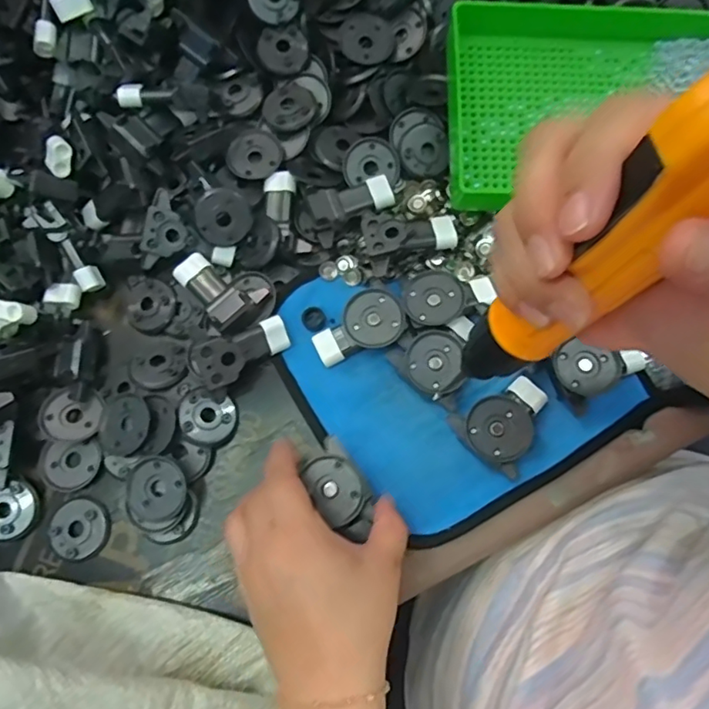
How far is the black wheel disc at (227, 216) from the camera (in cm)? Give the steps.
Endpoints: (223, 186), (223, 247)
Physical size ≈ 4.4 cm
Size in pixels = 247 - 186 = 61 px
Focal length ≈ 550 px
Distance = focal length × physical size / size in pixels = 550 × 4.4 / 61 = 39.7 cm
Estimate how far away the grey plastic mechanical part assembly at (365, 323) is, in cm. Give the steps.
Endpoints: (314, 347), (400, 305)
Physical size ≈ 6.8 cm
Size in pixels = √((400 - 314)² + (347 - 305)²) = 96 px
Distance = focal length × physical size / size in pixels = 550 × 6.8 / 96 = 39.0 cm
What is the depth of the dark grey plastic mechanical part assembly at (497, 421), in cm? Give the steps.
Endpoints: (536, 385), (474, 455)
Physical size ≈ 6.2 cm
Size in pixels = √((536 - 474)² + (455 - 385)²) = 94 px
Distance = focal length × physical size / size in pixels = 550 × 6.2 / 94 = 36.3 cm
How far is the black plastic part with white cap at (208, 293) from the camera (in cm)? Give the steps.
Endpoints: (184, 260), (239, 326)
Physical size ≈ 6.2 cm
Size in pixels = √((239 - 184)² + (326 - 260)²) = 86 px
Distance = focal length × physical size / size in pixels = 550 × 6.2 / 86 = 39.7 cm
